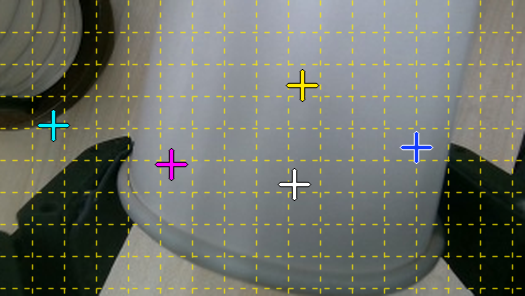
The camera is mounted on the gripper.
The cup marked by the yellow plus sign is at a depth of 58 mm.
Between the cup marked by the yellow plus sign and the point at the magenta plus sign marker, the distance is 28 mm.
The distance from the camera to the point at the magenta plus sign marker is 66 mm.
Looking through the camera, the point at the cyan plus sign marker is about 180 mm away.
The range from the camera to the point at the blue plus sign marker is 65 mm.
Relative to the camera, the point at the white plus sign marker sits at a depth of 61 mm.
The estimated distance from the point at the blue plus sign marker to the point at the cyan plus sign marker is 178 mm.
